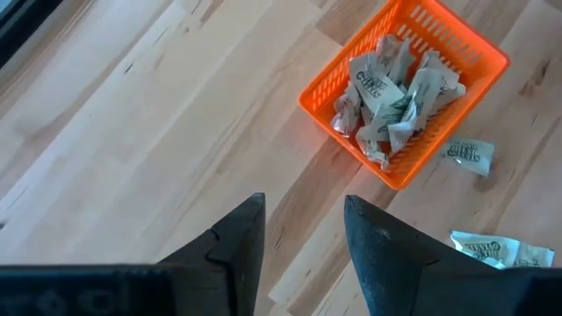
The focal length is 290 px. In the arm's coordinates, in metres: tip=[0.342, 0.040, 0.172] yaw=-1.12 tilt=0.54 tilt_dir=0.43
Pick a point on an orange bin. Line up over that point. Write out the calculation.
Orange bin: pixel (420, 20)
Where the gripper would land: (291, 214)
Gap right in the image: about 0.121 m
Gap up in the image: about 0.179 m
Image right, in the arm's axes = (cos(yaw), sin(yaw)) = (cos(-1.12), sin(-1.12)) = (0.436, -0.900)
Image up, in the arm's axes = (-sin(yaw), cos(yaw)) = (0.900, 0.436)
Move = gap right * image right + gap up * image up = 0.121 * (0.436, -0.900) + 0.179 * (0.900, 0.436) = (0.214, -0.031) m
Goal = tip + move = (0.342, 0.040) + (0.214, -0.031) = (0.556, 0.009) m
Distance to move = sqrt(0.214^2 + (-0.031)^2) = 0.216 m
Lined up already (within 0.02 m)? 0.216 >= 0.02, so no
